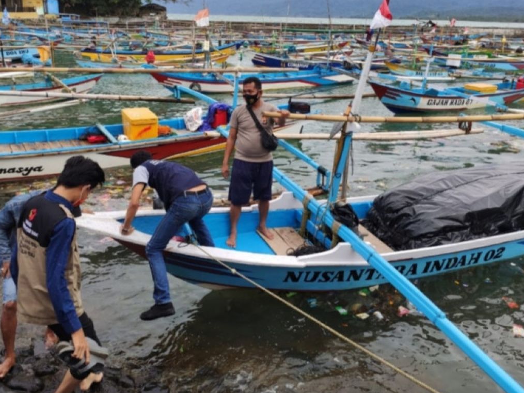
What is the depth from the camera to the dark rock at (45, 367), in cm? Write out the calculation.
Edges: (32, 367), (58, 367)
Actual span across the view ~ 25.4 cm
Apparent span = 58 - 32 = 26 px
Focal length ~ 470 px
Distance from the camera = focal length * actual span / apparent span = 470 * 25.4 / 26 = 459.2 cm
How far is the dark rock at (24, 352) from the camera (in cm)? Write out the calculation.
Edges: (17, 354), (34, 349)
Actual span across the view ~ 19.1 cm
Apparent span = sqrt((34 - 17)**2 + (354 - 349)**2) = 18 px
Distance from the camera = focal length * actual span / apparent span = 470 * 19.1 / 18 = 498.7 cm
